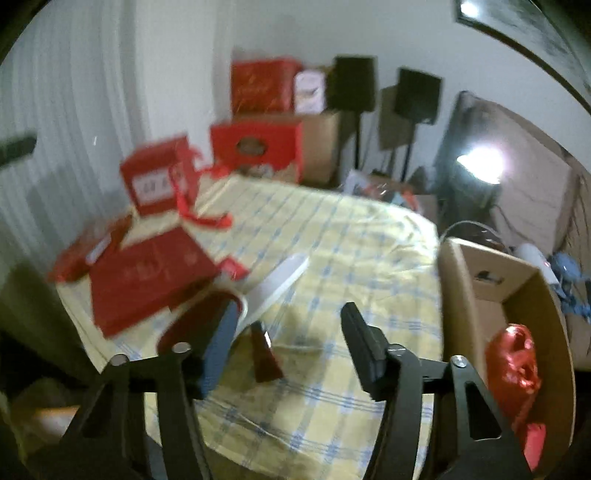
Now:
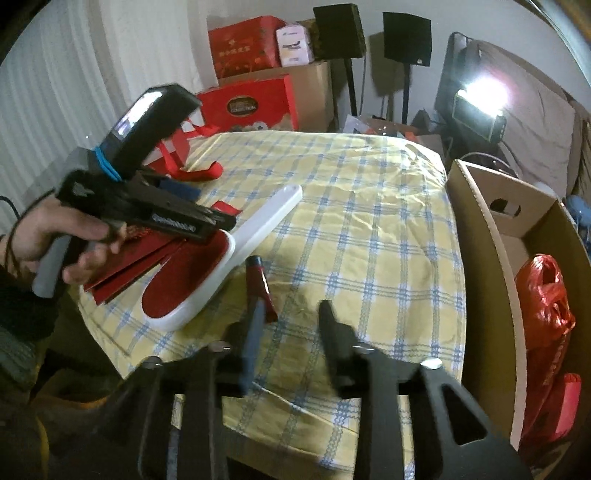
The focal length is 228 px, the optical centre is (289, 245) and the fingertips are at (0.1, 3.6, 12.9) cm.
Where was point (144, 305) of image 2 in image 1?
[159, 352]
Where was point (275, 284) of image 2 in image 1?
[279, 346]
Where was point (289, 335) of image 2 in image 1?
[289, 390]
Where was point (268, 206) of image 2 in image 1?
[277, 273]
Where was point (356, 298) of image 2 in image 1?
[347, 364]
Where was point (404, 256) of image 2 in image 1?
[391, 329]
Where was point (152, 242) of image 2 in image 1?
[163, 284]
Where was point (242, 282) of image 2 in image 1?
[248, 344]
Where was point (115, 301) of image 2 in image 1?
[124, 337]
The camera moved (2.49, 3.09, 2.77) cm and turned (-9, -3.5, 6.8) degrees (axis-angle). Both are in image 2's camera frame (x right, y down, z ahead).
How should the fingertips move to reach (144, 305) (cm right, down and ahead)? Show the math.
Match in image 1: (159, 352)
Lens distortion: large, but it mostly cancels out here
With the camera's turn undone = (159, 352) rotated by (9, 3.5, -6.8) degrees = (194, 321)
Disparity in x = 194 - 144 = 50 px
Pixels from centre = 194 - 289 = -95 px
Depth = (focal length * move right - pixels from centre * move ahead) / disparity = (228 * 2.49 - (-95) * 2.77) / 50 = (567.72 - (-263.15)) / 50 = 830.87 / 50 = 16.6 cm
Right of the camera ~ -12.7 cm
Down from the camera ~ 5.3 cm
From the fingertips = (right, down, depth) - fingertips = (-12.7, 5.3, 16.6) - (0.1, 3.6, 12.9) = (-12.8, 1.7, 3.7) cm
If I closed now, would that point be between the fingertips? no
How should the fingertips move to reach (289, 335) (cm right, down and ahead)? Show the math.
Match in image 1: (289, 390)
Lens distortion: too large to triangulate
Depth by eye ~ 15.6 cm
Right of the camera ~ -0.1 cm
Down from the camera ~ 6.5 cm
From the fingertips = (right, down, depth) - fingertips = (-0.1, 6.5, 15.6) - (0.1, 3.6, 12.9) = (-0.2, 2.9, 2.7) cm
If I closed now, would that point be between the fingertips? no
